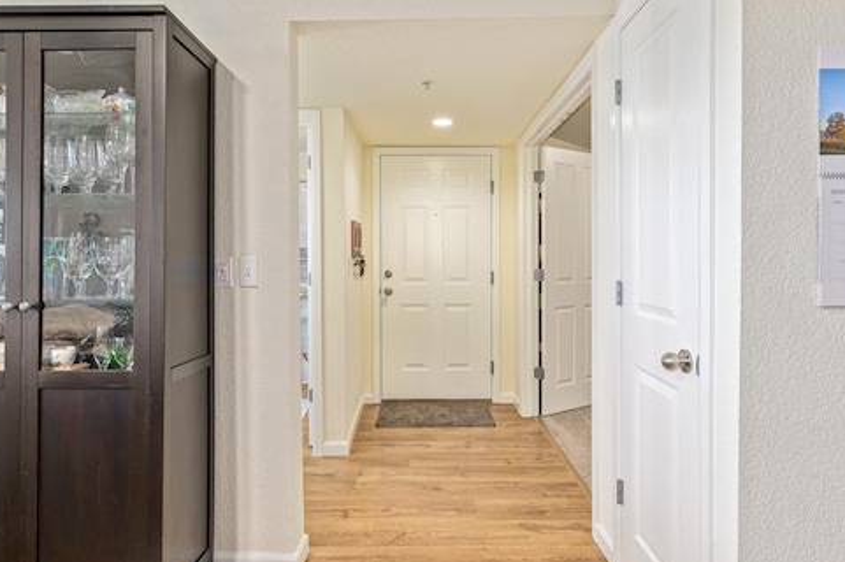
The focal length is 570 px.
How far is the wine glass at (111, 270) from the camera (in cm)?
184.2
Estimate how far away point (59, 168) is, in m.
1.816
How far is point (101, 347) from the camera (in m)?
1.828
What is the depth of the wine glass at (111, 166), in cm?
185.4
